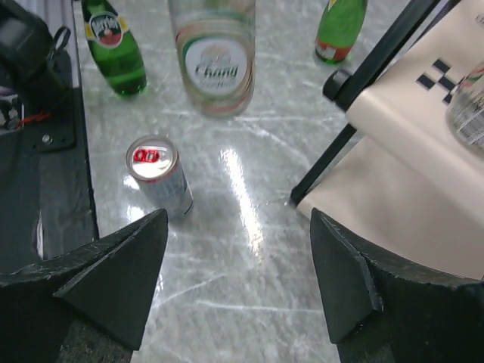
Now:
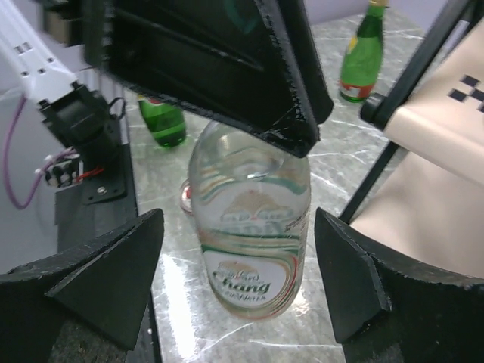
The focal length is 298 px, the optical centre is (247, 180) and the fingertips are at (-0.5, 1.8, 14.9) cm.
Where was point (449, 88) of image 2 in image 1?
[420, 71]
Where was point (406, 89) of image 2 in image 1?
[375, 68]
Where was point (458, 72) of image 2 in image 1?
[432, 54]
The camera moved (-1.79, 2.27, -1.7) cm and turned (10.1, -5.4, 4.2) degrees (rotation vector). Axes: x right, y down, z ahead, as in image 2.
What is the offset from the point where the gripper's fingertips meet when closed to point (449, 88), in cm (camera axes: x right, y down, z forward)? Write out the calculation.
Same point in image 1: (420, 71)
Lens distortion: small
With the camera's turn undone = (420, 71) rotated by (-10.1, 5.4, -4.2) degrees = (443, 110)
Disparity in y = 110 − 88 = 22 px
Pixels from centre = 110 − 180 = -70 px
Depth = (focal length × move down − pixels from centre × move ahead) / disparity = (298 × 2.27 − (-70) × (-1.7)) / 22 = (676.46 − 119) / 22 = 557.46 / 22 = 25.3 cm
Right of the camera ≈ 17.4 cm
Down from the camera ≈ -7.9 cm
From the fingertips = (right, down, depth) − fingertips = (17.4, -7.9, 25.3) − (-0.5, 1.8, 14.9) = (17.9, -9.7, 10.4) cm
Would closing now pinch that exact spot? no
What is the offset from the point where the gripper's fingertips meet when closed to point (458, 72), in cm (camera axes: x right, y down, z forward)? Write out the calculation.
Same point in image 1: (432, 54)
Lens distortion: small
With the camera's turn undone = (432, 54) rotated by (-10.1, 5.4, -4.2) degrees = (452, 93)
Disparity in y = 93 − 72 = 21 px
Pixels from centre = 93 − 180 = -87 px
Depth = (focal length × move down − pixels from centre × move ahead) / disparity = (298 × 2.27 − (-87) × (-1.7)) / 21 = (676.46 − 147.9) / 21 = 528.56 / 21 = 25.2 cm
Right of the camera ≈ 18.1 cm
Down from the camera ≈ -9.1 cm
From the fingertips = (right, down, depth) − fingertips = (18.1, -9.1, 25.2) − (-0.5, 1.8, 14.9) = (18.6, -10.9, 10.3) cm
Would closing now pinch that exact spot? no
